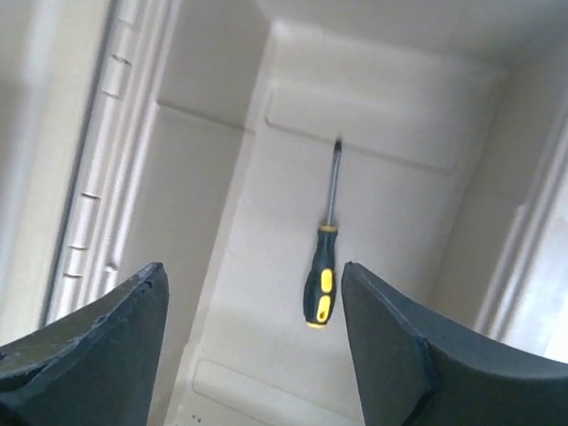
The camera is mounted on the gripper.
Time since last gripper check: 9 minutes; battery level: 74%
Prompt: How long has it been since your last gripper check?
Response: It has been 9 minutes since my last gripper check.

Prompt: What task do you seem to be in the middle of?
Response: Picking from or placing into a bin

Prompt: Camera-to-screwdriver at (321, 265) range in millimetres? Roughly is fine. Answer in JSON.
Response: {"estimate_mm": 394}

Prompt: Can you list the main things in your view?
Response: Screwdriver, pale bin, dark gripper fingers

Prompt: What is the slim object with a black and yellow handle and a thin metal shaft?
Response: It is a screwdriver.

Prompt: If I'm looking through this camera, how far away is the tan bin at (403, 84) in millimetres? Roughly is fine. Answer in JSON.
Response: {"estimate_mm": 377}

